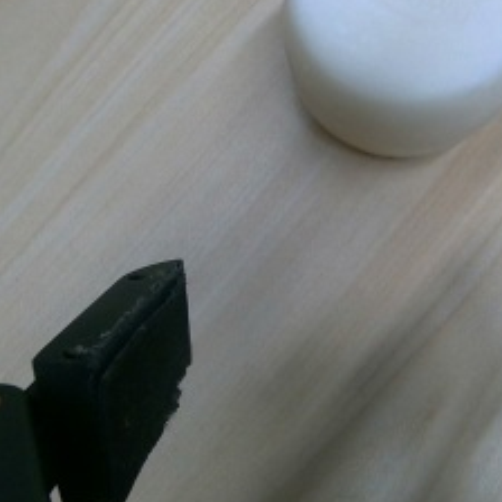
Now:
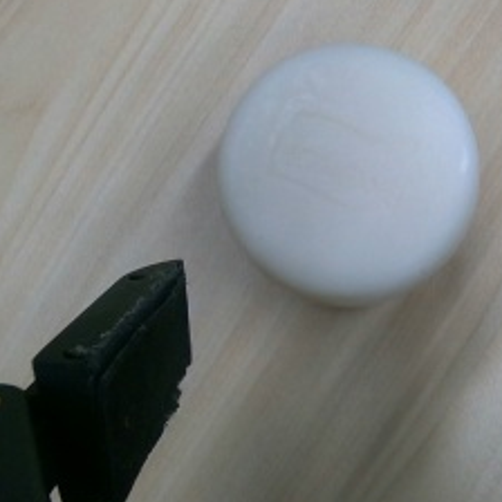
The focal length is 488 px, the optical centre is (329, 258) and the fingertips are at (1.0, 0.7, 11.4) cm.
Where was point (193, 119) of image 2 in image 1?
out of view
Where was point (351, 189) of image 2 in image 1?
[418, 4]
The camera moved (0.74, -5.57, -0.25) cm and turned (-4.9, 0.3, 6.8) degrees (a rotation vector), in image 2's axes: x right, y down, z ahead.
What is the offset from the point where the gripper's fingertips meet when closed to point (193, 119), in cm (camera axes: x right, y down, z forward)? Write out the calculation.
In image 1: out of view, so can't triangulate
Estimated depth: about 15.4 cm
Right of the camera = (x - centre x) * depth / focal length = (193 - 329) * 15.4 / 488 = -4.3 cm
Down from the camera = (y - centre y) * depth / focal length = (119 - 258) * 15.4 / 488 = -4.4 cm
Offset = (right, down, depth) - fingertips = (-4.3, -4.4, 15.4) - (1.0, 0.7, 11.4) = (-5.3, -5.1, 4.0) cm
Between the fingers? no
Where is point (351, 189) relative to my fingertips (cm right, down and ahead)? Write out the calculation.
In image 1: (418, 4)
Lens distortion: small
Corrected for the turn = (418, 4) rotated by (4.9, -0.3, -6.8) degrees = (385, -61)
Parallax in y = -61 - 189 = -250 px
Pixels from centre = -61 - 258 = -319 px
Depth = (focal length * move down - pixels from centre * move ahead) / parallax = (488 * (-5.57) - (-319) * (-0.25)) / (-250) = (-2718.16 - 79.75) / (-250) = -2797.91 / (-250) = 11.2 cm
Right of the camera = (x - centre x) * depth / focal length = (351 - 329) * 11.2 / 488 = 0.5 cm
Down from the camera = (y - centre y) * depth / focal length = (189 - 258) * 11.2 / 488 = -1.6 cm
Offset = (right, down, depth) - fingertips = (0.5, -1.6, 11.2) - (1.0, 0.7, 11.4) = (-0.5, -2.3, -0.2) cm
Between the fingers? no
